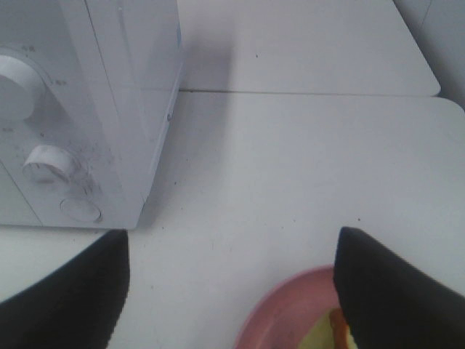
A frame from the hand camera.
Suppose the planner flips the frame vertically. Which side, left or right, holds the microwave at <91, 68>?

left

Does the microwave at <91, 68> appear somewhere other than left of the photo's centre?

no

